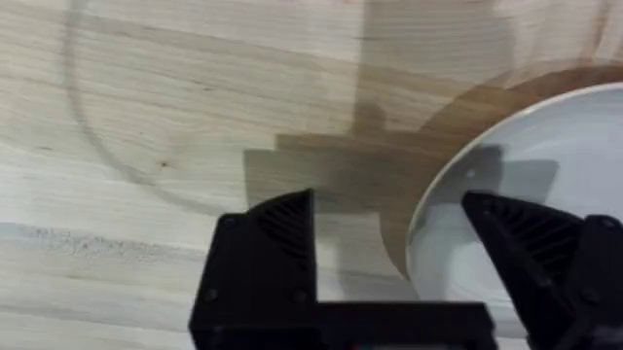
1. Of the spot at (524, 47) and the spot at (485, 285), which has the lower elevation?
spot at (524, 47)
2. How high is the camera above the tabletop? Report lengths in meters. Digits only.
0.187
